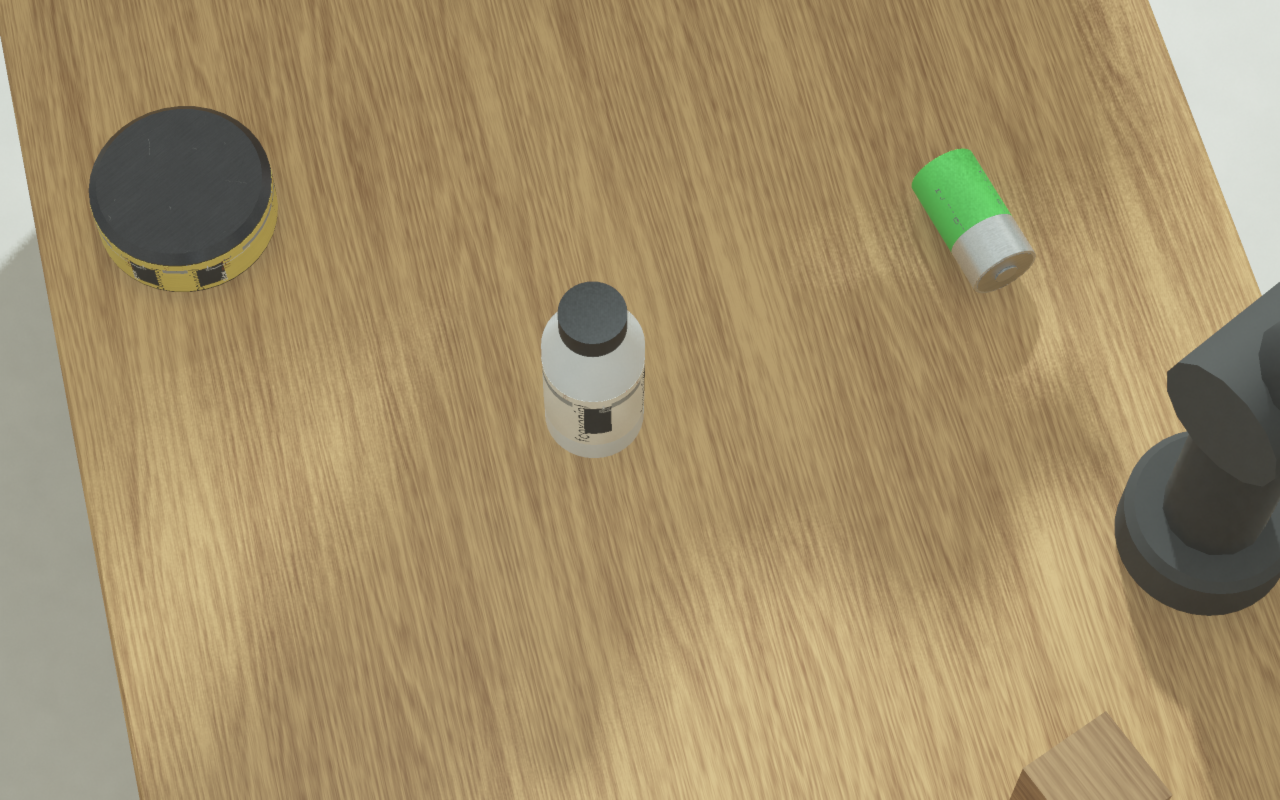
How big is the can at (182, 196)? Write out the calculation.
Actual size ≈ 8.8 cm
Edge pixels: (157, 110), (210, 287)
Size in pixels = √((210 − 157)² + (287 − 110)²) = 185 px
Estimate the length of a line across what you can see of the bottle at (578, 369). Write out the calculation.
Actual size ≈ 4.4 cm
Edge pixels: (542, 369), (644, 369)
Size in pixels = 644 − 542 = 102 px
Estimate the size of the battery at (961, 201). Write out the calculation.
Actual size ≈ 6.8 cm
Edge pixels: (935, 158), (1011, 282)
Size in pixels = √((1011 − 935)² + (282 − 158)²) = 145 px
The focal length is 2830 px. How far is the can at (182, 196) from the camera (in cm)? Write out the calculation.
Depth = focal length × actual size / size in pixels = 2830 × 8.8 / 185 = 134.6 cm
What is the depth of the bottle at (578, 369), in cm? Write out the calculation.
Depth = focal length × actual size / size in pixels = 2830 × 4.4 / 102 = 122.1 cm
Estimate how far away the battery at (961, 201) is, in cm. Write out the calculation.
Depth = focal length × actual size / size in pixels = 2830 × 6.8 / 145 = 132.7 cm
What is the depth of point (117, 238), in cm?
130.3
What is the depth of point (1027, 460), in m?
1.296
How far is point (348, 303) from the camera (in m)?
1.328
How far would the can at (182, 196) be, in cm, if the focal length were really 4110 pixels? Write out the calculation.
Depth = focal length × actual size / size in pixels = 4110 × 8.8 / 185 = 195.5 cm
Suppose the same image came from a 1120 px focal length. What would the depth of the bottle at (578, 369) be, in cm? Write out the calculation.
Depth = focal length × actual size / size in pixels = 1120 × 4.4 / 102 = 48.3 cm
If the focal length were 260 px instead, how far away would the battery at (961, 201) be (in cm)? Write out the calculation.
Depth = focal length × actual size / size in pixels = 260 × 6.8 / 145 = 12.2 cm
